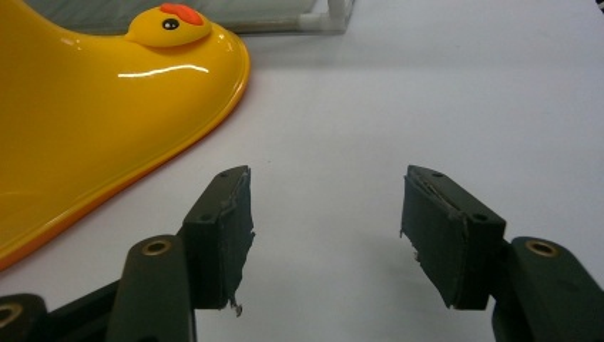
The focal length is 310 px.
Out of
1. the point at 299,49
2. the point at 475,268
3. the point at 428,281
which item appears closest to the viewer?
the point at 475,268

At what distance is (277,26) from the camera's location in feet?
0.75

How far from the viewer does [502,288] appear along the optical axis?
6.7 centimetres

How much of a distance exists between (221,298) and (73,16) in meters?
0.39

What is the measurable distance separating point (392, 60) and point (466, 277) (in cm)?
15.4

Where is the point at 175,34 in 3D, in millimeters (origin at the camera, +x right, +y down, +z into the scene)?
(-68, -74, 168)

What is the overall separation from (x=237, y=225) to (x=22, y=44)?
0.14 metres

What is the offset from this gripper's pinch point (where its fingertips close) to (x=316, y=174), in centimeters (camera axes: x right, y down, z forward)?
(-0.1, -0.5, 4.3)

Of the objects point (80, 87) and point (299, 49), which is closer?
point (80, 87)

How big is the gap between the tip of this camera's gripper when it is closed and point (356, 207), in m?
0.04

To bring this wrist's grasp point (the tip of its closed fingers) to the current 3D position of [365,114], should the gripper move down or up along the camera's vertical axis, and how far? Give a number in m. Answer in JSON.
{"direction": "up", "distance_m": 0.038}

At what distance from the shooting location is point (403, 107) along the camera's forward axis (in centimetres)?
16.9

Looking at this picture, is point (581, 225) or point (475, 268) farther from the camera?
point (581, 225)

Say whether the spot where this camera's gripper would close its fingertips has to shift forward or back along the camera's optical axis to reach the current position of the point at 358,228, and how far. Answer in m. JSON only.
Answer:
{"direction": "forward", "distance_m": 0.023}

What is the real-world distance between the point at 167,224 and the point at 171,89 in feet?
0.24

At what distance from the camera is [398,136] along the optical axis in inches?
6.26

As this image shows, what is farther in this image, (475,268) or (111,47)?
(111,47)

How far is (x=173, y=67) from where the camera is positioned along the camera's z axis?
17.1cm

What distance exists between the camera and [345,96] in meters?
0.18

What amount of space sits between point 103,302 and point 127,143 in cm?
12.2

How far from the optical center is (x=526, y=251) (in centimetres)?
6.4

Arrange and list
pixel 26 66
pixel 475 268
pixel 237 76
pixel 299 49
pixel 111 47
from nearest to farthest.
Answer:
pixel 475 268, pixel 26 66, pixel 111 47, pixel 237 76, pixel 299 49

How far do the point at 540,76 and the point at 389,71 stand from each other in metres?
0.08

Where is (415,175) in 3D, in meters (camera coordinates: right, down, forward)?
(0.034, 0.002, 0.093)

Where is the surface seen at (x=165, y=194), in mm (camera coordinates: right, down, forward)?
(-74, 13, 168)

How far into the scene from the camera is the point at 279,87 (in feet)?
0.65

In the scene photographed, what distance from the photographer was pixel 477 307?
72mm
